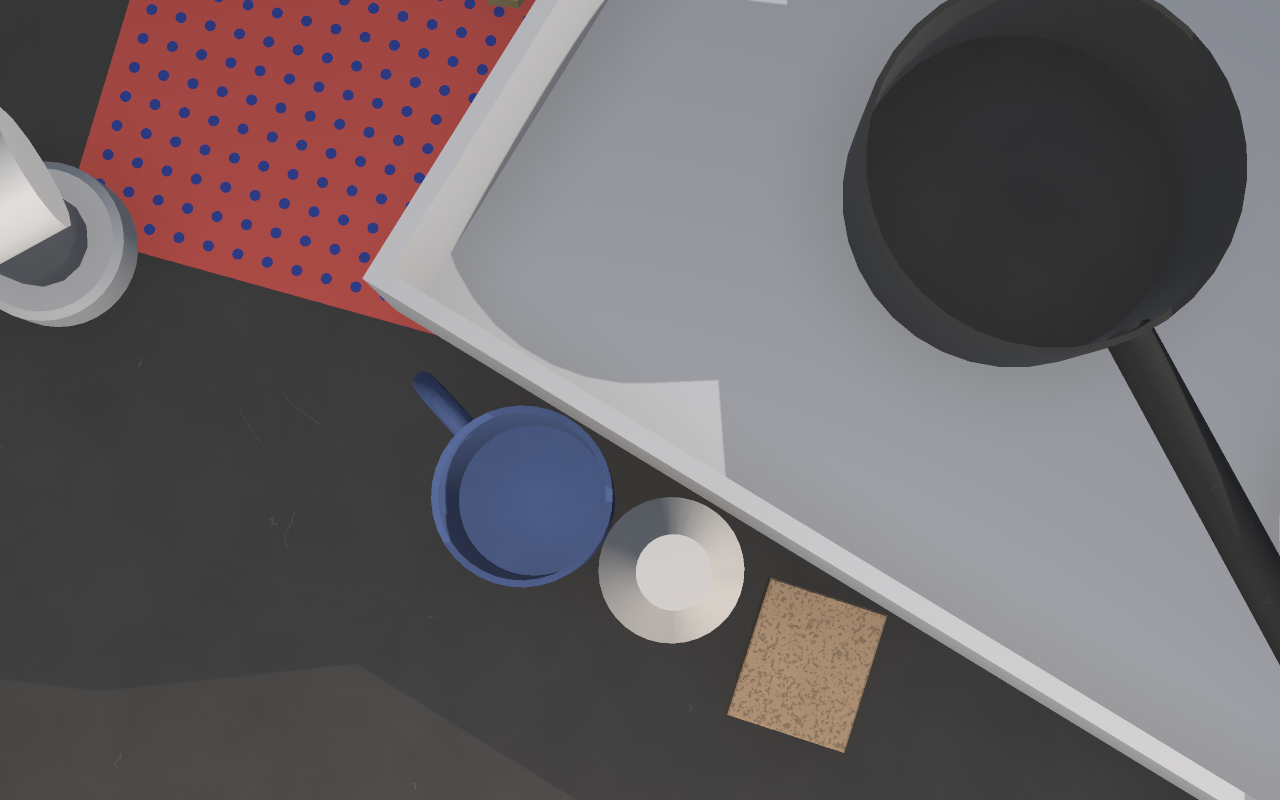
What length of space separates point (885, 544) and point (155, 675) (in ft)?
1.166

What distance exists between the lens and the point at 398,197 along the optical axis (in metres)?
0.964

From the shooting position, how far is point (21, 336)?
3.151ft

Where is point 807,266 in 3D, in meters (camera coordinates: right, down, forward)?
(0.081, -0.065, 0.959)

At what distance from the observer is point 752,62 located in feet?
3.168

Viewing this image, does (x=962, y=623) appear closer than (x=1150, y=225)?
Yes

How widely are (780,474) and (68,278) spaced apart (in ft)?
1.141

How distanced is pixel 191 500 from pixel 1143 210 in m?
0.480

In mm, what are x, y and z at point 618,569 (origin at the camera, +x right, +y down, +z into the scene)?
(-9, 70, 815)

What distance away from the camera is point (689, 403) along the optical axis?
0.954 metres

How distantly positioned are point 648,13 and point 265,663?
365 mm

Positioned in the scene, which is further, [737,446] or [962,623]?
[737,446]

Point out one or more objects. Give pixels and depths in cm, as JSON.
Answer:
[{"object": "pot", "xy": [1062, 212], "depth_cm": 95.7}, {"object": "box", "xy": [805, 664], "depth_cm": 92.8}]

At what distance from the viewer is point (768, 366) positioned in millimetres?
956

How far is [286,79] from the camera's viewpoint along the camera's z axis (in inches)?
38.09

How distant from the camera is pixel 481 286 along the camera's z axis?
3.142 ft

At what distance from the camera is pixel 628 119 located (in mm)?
964

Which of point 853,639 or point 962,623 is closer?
point 962,623
